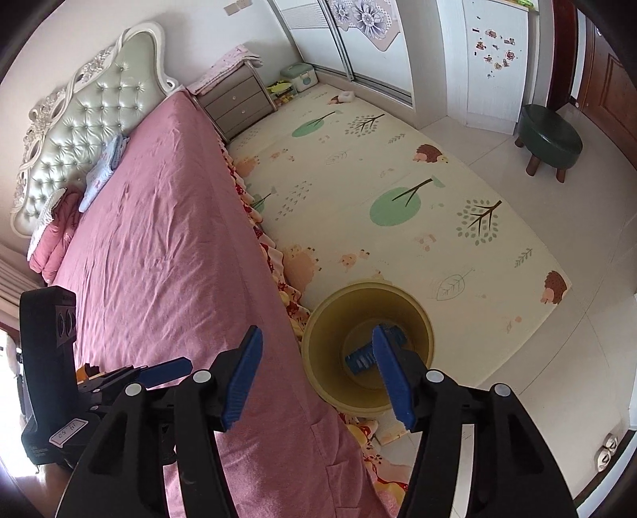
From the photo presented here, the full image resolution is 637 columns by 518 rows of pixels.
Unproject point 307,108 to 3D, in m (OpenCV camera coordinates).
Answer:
(-0.063, -1.028, 1.343)

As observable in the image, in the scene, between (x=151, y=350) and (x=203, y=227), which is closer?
(x=151, y=350)

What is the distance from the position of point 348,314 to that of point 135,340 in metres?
0.522

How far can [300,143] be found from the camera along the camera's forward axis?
47.16 inches

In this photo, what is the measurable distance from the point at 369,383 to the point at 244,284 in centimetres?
46.7

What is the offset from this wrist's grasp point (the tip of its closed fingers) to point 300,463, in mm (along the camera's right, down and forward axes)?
(-22, 215, 111)

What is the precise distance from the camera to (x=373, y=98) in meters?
1.120

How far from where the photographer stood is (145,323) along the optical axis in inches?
14.39

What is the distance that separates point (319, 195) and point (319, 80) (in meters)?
1.207

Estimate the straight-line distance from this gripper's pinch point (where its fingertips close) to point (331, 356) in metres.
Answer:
0.564

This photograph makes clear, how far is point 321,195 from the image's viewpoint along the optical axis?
3.293 feet

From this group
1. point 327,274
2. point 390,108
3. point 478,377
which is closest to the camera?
point 478,377

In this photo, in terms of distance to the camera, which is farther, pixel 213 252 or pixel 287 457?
pixel 213 252

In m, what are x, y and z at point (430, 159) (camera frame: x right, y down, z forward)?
(0.488, -0.464, 0.899)

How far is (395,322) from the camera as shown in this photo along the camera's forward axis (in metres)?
0.683

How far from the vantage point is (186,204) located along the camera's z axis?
0.475 m

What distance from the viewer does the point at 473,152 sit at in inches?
33.54

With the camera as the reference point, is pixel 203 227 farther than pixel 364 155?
No

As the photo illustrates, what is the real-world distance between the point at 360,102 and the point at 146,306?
1469 millimetres

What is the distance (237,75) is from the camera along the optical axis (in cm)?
112.8

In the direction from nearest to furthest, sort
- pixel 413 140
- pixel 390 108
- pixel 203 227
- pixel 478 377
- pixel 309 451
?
pixel 309 451 → pixel 203 227 → pixel 478 377 → pixel 413 140 → pixel 390 108

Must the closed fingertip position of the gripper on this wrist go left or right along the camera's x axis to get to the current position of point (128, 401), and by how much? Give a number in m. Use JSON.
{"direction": "left", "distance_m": 0.067}

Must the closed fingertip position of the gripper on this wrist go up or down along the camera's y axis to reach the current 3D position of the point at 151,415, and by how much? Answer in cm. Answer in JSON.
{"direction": "down", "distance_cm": 1.7}

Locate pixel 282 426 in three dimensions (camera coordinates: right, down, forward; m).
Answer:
(-0.045, 0.208, 0.269)

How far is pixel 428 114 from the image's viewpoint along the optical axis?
93.8cm

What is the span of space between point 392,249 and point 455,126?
788 millimetres

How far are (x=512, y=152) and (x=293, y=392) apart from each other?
4.237ft
